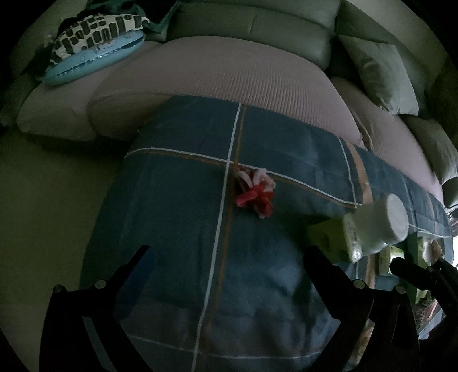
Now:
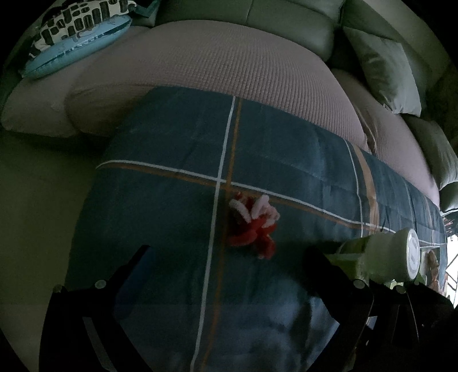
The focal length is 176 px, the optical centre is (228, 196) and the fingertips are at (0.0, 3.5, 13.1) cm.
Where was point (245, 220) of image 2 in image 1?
[248, 185]
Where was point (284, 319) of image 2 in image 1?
[286, 282]
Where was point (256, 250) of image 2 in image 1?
[258, 210]
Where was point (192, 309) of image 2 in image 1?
[203, 261]
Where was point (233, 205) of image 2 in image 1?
[239, 174]
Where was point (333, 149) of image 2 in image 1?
[326, 143]
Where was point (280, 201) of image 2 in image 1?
[277, 178]
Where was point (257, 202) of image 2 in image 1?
[257, 172]
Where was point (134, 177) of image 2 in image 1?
[160, 160]
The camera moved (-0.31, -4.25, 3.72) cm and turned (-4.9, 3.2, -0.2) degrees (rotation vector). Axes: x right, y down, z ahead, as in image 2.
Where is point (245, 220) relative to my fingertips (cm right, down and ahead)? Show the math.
In image 1: (248, 185)
Lens distortion: small
Corrected for the turn = (248, 185) rotated by (4.9, -3.2, 0.2) degrees = (238, 170)
Parallax in y = 170 - 220 = -50 px
Pixels from centre = 170 - 196 = -26 px
Depth = (focal length · move down - pixels from centre · move ahead) / parallax = (176 · (-4.25) - (-26) · 3.72) / (-50) = (-748 - (-96.72)) / (-50) = -651.28 / (-50) = 13.0 cm
Right of the camera = (x - centre x) · depth / focal length = (245 - 228) · 13.0 / 176 = 1.3 cm
Down from the camera = (y - centre y) · depth / focal length = (220 - 196) · 13.0 / 176 = 1.8 cm
From the fingertips = (right, down, depth) - fingertips = (1.3, 1.8, 13.0) - (0.0, 3.5, 13.1) = (1.3, -1.7, -0.1) cm
Between the fingers? maybe
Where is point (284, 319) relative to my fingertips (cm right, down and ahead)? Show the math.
In image 1: (286, 282)
Lens distortion: too large to triangulate
Depth by eye ≈ 12.9 cm
Right of the camera ≈ 5.2 cm
Down from the camera ≈ 11.5 cm
From the fingertips = (right, down, depth) - fingertips = (5.2, 11.5, 12.9) - (0.0, 3.5, 13.1) = (5.2, 8.0, -0.2) cm
Between the fingers? no
